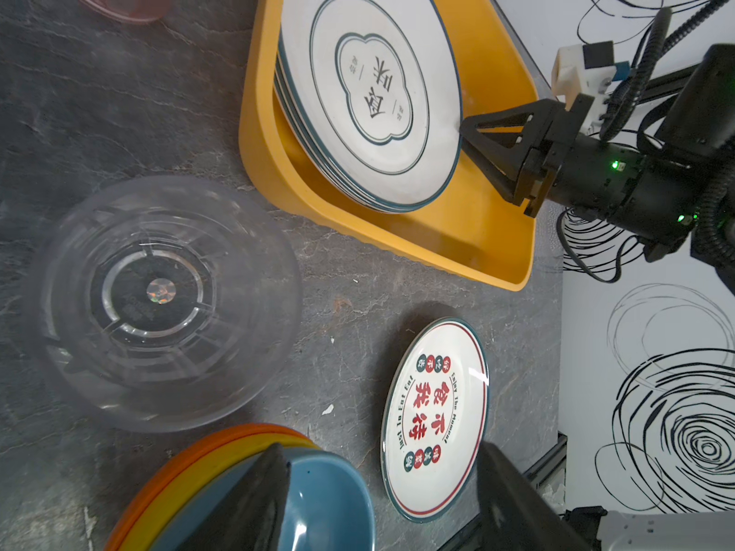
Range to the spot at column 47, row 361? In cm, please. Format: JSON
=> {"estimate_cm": 15.3}
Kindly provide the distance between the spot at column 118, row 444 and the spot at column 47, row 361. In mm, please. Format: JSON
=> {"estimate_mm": 53}
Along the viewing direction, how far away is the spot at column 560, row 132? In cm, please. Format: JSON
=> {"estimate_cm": 24.1}
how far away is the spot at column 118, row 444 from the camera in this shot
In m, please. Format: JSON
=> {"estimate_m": 0.170}
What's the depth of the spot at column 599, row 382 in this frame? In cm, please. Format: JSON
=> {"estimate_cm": 65.8}
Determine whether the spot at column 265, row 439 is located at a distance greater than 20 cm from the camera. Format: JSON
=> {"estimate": false}
